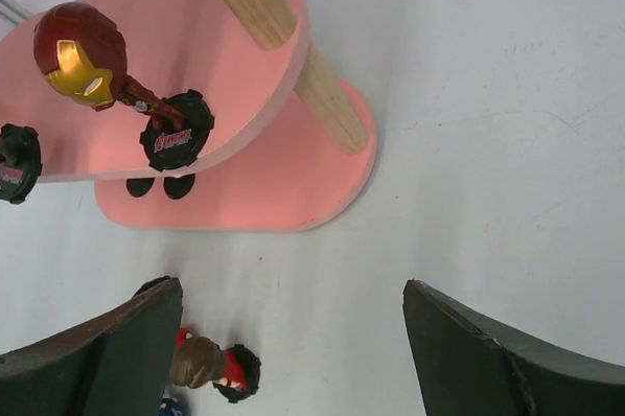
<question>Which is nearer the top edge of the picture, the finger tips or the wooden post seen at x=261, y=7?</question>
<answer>The wooden post seen at x=261, y=7.</answer>
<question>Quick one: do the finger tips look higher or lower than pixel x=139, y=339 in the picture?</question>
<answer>Higher.</answer>
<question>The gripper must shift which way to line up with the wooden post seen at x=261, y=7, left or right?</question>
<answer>Left.</answer>
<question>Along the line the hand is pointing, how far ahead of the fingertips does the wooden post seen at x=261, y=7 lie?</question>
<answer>6.5 in.</answer>
